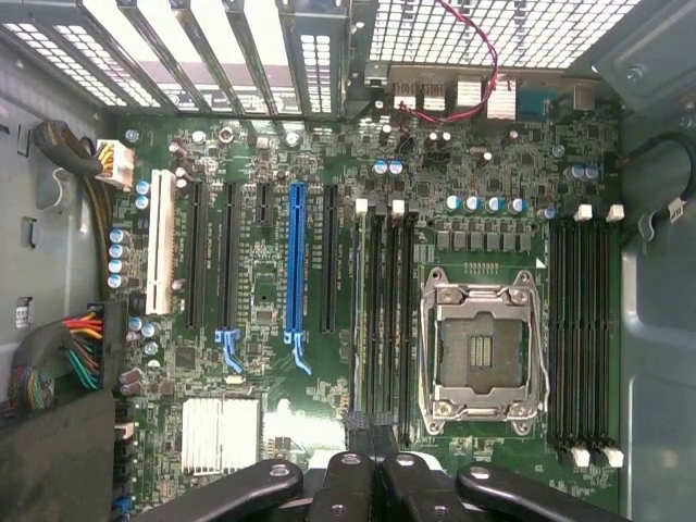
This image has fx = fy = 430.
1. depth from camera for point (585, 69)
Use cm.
23.9 centimeters.
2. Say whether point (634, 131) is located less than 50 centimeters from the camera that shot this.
yes
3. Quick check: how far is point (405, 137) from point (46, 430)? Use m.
Roughly 0.235 meters.
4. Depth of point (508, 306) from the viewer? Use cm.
Looks like 26.6 centimeters.
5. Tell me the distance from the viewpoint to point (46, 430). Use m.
It's about 0.185 meters away.
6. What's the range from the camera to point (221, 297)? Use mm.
The depth is 265 millimeters.
